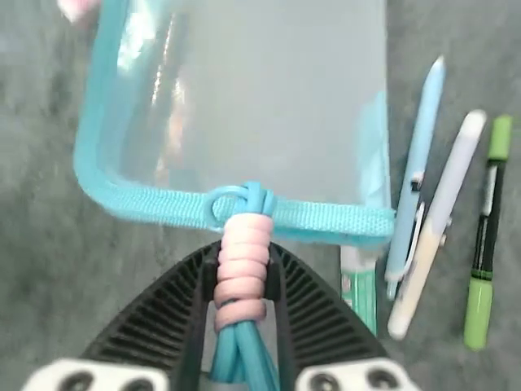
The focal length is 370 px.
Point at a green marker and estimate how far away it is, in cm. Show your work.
Location: (485, 236)
Opposite edges: (473, 350), (501, 117)
Size in the image = √((501 − 473)² + (350 − 117)²) = 235 px
True size ≈ 14.3 cm
Distance from the camera = focal length × true size / size in the image = 370 × 14.3 / 235 = 22.5 cm
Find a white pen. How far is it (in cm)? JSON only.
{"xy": [439, 228], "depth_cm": 22.3}
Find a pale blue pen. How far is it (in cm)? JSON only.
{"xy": [415, 171], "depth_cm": 22.4}
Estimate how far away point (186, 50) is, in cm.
22.6
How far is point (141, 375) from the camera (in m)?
0.073
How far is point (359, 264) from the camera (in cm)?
21.5
